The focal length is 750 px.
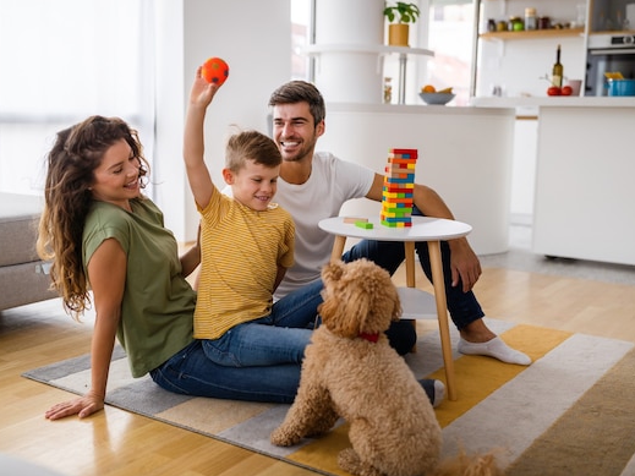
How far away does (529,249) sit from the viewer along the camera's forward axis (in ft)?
15.4

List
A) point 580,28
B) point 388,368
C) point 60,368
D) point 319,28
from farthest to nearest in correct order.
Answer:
point 580,28
point 319,28
point 60,368
point 388,368

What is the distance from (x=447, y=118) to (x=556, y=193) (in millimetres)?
738

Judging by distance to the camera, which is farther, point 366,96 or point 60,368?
point 366,96

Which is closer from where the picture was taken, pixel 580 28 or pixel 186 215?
pixel 186 215

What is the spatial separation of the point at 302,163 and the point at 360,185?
0.23 meters

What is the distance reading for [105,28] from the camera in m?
4.33

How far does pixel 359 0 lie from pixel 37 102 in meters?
1.95

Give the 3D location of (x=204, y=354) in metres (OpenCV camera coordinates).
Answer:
(-0.29, 0.30, 1.97)

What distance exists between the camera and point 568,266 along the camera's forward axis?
411 centimetres

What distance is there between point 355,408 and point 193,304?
0.69 metres

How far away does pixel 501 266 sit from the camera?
13.4 ft

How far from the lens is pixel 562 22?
20.8ft

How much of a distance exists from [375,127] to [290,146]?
2.01 meters

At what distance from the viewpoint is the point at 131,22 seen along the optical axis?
14.8 ft

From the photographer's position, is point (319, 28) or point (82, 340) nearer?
point (82, 340)

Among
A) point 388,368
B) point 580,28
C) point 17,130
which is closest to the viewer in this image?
point 388,368

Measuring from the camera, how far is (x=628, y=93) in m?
4.19

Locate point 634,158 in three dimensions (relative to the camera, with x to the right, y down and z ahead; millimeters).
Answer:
(1669, -419, 3912)

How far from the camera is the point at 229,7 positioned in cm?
489

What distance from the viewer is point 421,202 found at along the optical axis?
92.1 inches

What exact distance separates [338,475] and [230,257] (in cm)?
61

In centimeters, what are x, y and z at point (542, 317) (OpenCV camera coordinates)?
(91, 32, 300)
